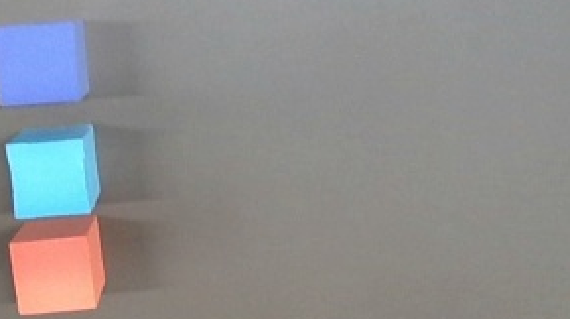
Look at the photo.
To move the blue block at (x=52, y=162) away from the middle of the image, do I slide it right or left?
1) left
2) right
Answer:
1
With the camera held level facing south, which way from centre lies the orange block at (x=58, y=251), west or east?
1) east
2) west
Answer:
1
